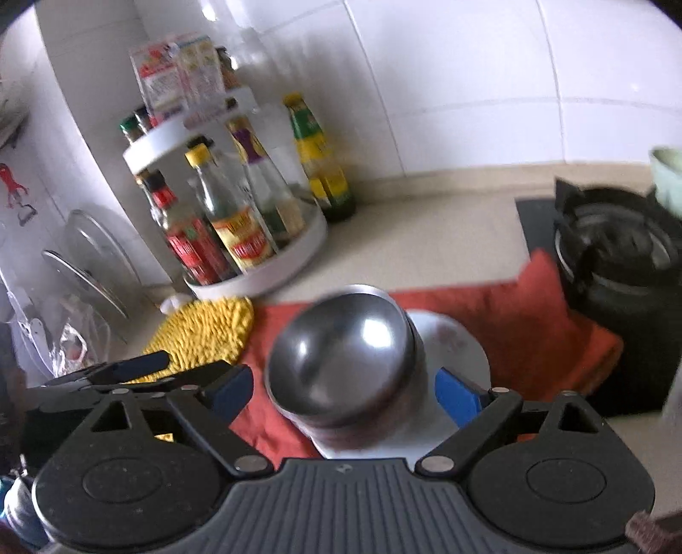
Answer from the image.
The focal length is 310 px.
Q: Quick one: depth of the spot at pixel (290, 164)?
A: 63.7 cm.
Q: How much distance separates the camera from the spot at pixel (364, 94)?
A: 49.6 cm.
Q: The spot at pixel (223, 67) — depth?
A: 37.2 cm.
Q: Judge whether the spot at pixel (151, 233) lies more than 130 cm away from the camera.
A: No.
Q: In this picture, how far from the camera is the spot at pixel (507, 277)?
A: 37.6 cm.
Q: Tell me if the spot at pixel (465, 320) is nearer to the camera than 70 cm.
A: Yes.
